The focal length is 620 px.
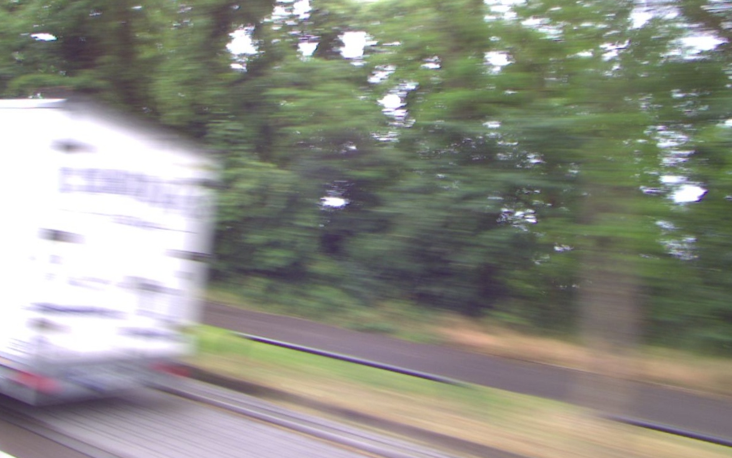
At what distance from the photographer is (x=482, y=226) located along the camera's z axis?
12.1 meters

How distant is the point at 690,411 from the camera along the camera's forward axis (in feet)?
27.5

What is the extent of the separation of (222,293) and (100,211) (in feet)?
32.8

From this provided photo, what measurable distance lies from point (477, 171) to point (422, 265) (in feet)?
7.10

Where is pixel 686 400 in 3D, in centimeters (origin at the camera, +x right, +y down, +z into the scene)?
(463, 240, 915)

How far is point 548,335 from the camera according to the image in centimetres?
1296

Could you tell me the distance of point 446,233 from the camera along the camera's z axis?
12.9m

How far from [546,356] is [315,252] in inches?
228

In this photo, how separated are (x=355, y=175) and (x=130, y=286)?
871 centimetres

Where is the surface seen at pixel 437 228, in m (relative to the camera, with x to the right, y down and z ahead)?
(1.46, 0.01, 12.83)

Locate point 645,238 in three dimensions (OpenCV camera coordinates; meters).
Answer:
(2.61, 0.10, 6.00)

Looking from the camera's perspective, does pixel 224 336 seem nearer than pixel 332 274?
Yes

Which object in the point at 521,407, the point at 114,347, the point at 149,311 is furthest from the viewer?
the point at 521,407

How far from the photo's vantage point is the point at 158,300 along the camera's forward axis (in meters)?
5.62

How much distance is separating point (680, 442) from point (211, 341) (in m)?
5.81

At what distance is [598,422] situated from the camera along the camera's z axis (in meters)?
6.14

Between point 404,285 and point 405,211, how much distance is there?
1.52 metres

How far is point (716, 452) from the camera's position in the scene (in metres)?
5.78

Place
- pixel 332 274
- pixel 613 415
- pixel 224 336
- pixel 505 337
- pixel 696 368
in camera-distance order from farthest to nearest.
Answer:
pixel 332 274
pixel 505 337
pixel 696 368
pixel 224 336
pixel 613 415

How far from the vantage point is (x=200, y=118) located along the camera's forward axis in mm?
18416

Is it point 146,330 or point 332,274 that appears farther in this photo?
point 332,274

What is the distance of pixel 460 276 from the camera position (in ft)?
42.8

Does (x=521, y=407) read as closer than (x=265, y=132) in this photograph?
Yes
